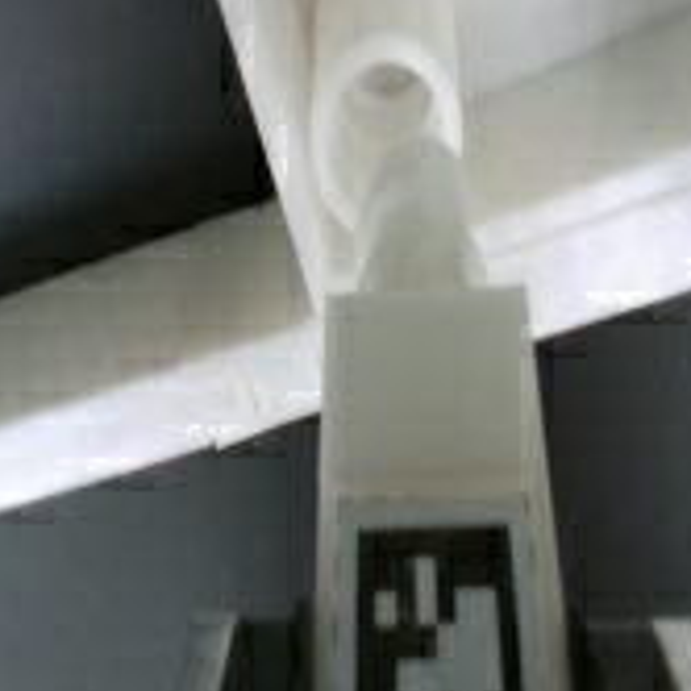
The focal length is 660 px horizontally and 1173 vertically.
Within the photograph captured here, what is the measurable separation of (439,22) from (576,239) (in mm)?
45

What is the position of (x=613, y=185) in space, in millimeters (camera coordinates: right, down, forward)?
(61, -20, 145)

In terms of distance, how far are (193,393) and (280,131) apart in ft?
0.194

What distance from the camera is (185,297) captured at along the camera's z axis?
0.607 ft

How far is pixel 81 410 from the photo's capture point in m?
0.184

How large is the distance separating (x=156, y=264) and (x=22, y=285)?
0.147 ft

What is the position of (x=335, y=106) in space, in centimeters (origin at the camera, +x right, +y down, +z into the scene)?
(-0.2, -2.8, 13.7)

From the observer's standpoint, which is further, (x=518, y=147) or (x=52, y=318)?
(x=52, y=318)

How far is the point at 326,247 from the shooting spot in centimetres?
15.5

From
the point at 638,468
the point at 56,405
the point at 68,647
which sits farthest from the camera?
the point at 68,647

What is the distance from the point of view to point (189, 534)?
269mm

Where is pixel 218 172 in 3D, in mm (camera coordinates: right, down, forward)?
(-35, -27, 185)

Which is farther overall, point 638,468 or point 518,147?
point 638,468

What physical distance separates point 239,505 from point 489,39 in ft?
0.486

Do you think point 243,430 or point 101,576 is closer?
point 243,430

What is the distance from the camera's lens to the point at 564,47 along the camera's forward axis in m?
0.158

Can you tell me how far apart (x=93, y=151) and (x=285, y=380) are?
2.46 inches

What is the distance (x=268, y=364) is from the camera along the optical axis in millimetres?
174

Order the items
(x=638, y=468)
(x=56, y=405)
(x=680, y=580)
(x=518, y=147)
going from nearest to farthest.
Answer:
1. (x=518, y=147)
2. (x=56, y=405)
3. (x=638, y=468)
4. (x=680, y=580)

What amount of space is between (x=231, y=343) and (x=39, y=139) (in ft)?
0.198

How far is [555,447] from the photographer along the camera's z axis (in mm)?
239

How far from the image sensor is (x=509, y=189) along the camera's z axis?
0.151m

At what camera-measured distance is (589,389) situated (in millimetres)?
224
